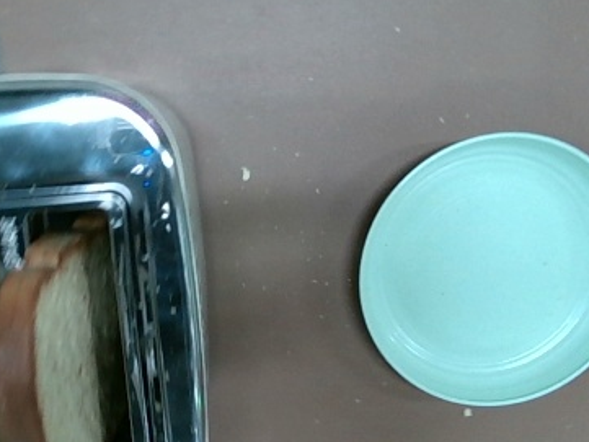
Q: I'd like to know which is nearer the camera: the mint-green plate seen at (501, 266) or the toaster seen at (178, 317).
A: The toaster is nearer.
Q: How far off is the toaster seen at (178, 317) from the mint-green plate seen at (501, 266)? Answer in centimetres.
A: Estimated: 28.9cm.
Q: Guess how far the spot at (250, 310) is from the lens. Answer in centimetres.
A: The depth is 47.0cm.
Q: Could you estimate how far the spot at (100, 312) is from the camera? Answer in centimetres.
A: The spot at (100, 312) sits about 28.2cm away.
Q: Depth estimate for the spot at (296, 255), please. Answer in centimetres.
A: The depth is 46.7cm.
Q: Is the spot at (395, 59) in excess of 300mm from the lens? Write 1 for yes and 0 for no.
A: 1
